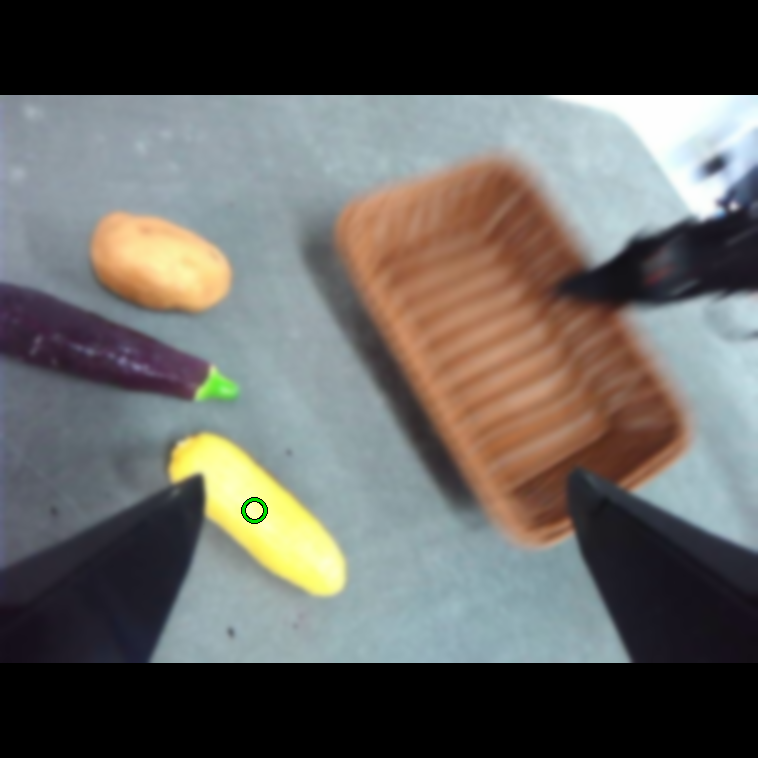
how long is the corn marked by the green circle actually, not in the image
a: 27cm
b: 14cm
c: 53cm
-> b
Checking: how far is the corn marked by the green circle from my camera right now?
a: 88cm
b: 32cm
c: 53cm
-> b
